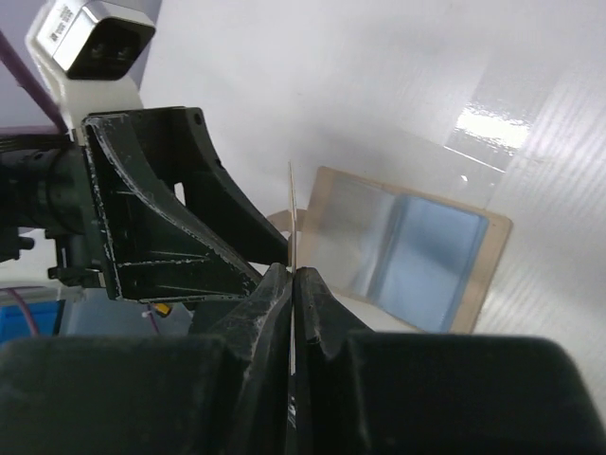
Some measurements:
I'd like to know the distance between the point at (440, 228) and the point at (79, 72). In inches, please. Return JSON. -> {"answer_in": 9.9}
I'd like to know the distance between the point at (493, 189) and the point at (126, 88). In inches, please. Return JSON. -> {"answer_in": 9.8}
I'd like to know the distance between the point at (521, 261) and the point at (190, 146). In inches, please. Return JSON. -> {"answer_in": 9.1}
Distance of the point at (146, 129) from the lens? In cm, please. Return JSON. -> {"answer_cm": 21.9}
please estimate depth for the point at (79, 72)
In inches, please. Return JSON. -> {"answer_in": 7.5}
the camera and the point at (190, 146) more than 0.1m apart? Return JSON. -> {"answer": true}
